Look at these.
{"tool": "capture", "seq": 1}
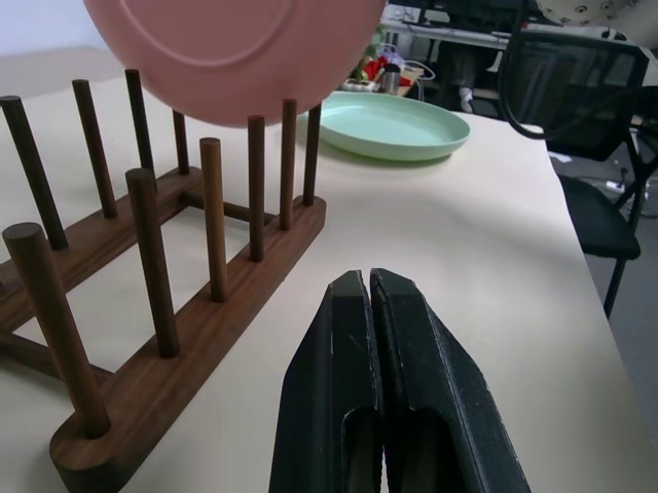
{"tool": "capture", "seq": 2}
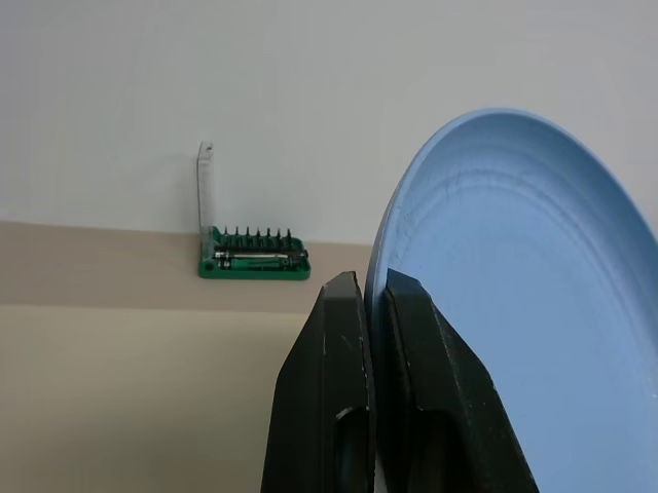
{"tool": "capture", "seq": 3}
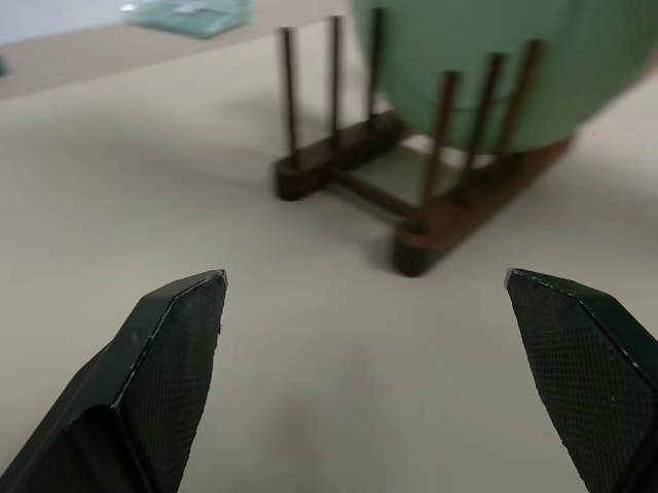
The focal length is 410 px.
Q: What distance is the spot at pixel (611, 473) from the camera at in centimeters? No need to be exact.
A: roughly 6 cm
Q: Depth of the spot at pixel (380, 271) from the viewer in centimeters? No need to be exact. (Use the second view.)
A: roughly 9 cm
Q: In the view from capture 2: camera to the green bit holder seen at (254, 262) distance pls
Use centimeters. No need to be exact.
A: roughly 57 cm
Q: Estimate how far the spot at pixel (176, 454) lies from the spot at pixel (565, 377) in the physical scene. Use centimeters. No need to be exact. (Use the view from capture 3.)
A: roughly 7 cm
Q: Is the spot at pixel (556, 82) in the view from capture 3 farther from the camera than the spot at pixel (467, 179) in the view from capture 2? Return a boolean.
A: true
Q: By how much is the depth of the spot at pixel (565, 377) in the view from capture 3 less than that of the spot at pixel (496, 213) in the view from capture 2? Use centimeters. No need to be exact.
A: 8 cm
